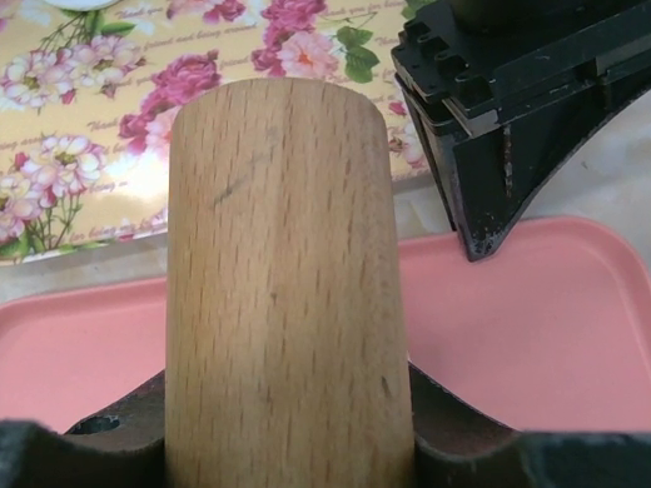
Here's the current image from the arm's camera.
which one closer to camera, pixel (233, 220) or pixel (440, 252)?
That would be pixel (233, 220).
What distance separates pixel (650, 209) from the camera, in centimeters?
Approximately 26.8 cm.
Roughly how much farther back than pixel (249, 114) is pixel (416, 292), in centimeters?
Roughly 17.2 cm.
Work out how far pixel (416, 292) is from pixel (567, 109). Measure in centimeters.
About 9.8 cm apart.
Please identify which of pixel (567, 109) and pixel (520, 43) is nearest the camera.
Pixel (520, 43) is in front.
